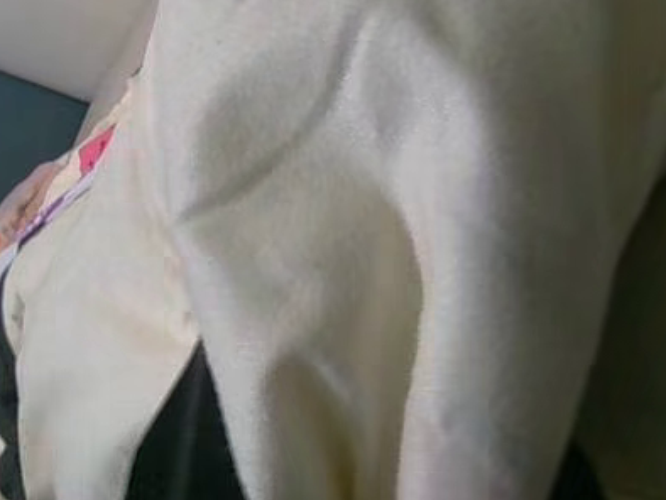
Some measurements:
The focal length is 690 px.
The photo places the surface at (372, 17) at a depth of 7.0cm.
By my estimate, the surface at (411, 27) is 6.8cm from the camera.
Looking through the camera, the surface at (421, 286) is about 6.6cm away.
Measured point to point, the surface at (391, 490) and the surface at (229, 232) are 2.9cm apart.
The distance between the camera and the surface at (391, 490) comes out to 6.4cm.
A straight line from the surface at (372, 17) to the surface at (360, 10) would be 0.2cm long.
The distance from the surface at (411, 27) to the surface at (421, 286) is 2.5cm.
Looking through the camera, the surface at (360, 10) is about 7.1cm away.
